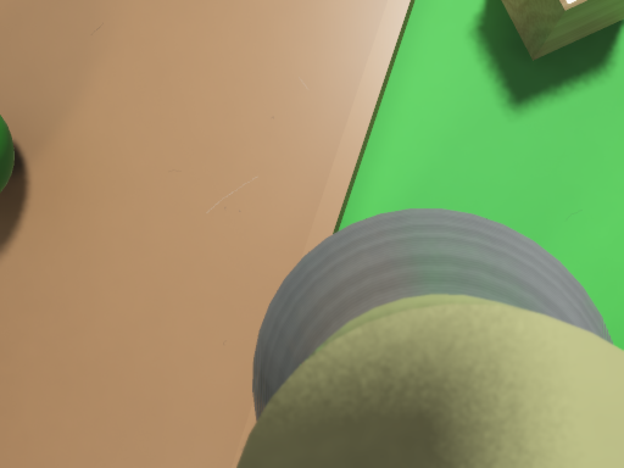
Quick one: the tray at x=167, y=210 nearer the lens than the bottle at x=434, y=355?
Nope
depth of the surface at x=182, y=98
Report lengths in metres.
About 0.184 m
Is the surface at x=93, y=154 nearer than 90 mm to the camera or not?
Nope
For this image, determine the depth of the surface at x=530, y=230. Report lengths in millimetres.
About 159 mm
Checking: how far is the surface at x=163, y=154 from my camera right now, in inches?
About 7.2 in
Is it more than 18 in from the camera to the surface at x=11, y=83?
Nope
